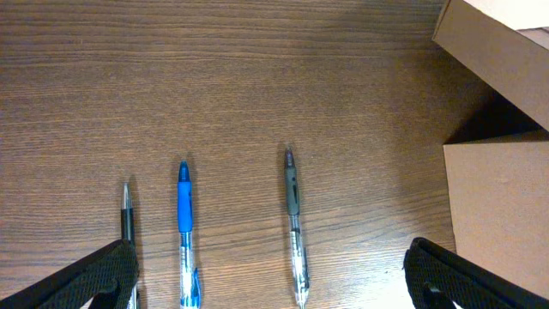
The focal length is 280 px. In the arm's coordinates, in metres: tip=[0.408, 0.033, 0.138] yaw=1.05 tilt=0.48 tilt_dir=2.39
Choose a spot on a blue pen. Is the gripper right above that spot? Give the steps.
Blue pen: at (185, 253)
Where the gripper would land: (254, 195)
Gap right in the image: about -0.057 m
Gap up in the image: about -0.048 m
Image right, in the arm's axes = (cos(yaw), sin(yaw)) = (cos(1.05), sin(1.05)) = (0.498, 0.867)
Image up, in the arm's axes = (-sin(yaw), cos(yaw)) = (-0.867, 0.498)
Move = gap right * image right + gap up * image up = -0.057 * (0.498, 0.867) + (-0.048) * (-0.867, 0.498) = (0.013, -0.073) m
Goal = tip + move = (0.408, 0.033) + (0.013, -0.073) = (0.421, -0.040) m
Length of the move = sqrt(0.013^2 + (-0.073)^2) = 0.074 m
Lined up (within 0.02 m)? 0.074 >= 0.02, so no
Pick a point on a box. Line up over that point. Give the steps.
Box: at (491, 31)
Where the gripper would land: (254, 195)
Gap right in the image: about 0.169 m
Gap up in the image: about 0.127 m
Image right, in the arm's axes = (cos(yaw), sin(yaw)) = (cos(1.05), sin(1.05)) = (0.498, 0.867)
Image up, in the arm's axes = (-sin(yaw), cos(yaw)) = (-0.867, 0.498)
Move = gap right * image right + gap up * image up = 0.169 * (0.498, 0.867) + 0.127 * (-0.867, 0.498) = (-0.026, 0.210) m
Goal = tip + move = (0.408, 0.033) + (-0.026, 0.210) = (0.382, 0.243) m
Length of the move = sqrt((-0.026)^2 + 0.210^2) = 0.212 m
Lined up to begin with (within 0.02 m)? 0.212 >= 0.02, so no
